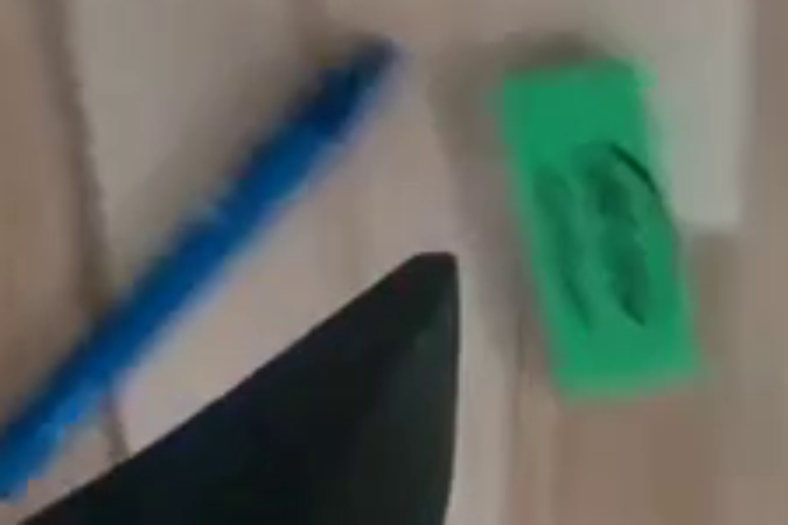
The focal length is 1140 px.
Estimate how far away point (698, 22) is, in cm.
15.1
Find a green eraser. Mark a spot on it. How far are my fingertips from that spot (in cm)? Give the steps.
Where the fingertips would meet: pixel (662, 298), depth ≈ 10.9 cm
Green eraser: pixel (576, 106), depth ≈ 15.2 cm
Forward = object depth - fingertip depth = 15.2 - 10.9 = 4.3 cm
Right of the fingertips ≈ -0.7 cm
Down from the fingertips ≈ -1.8 cm
Straight-line distance = √(forward² + right² + down²) = √(4.3² + (-0.7)² + (-1.8)²) = 4.7 cm
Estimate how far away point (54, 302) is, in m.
0.161
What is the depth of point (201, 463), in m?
0.065
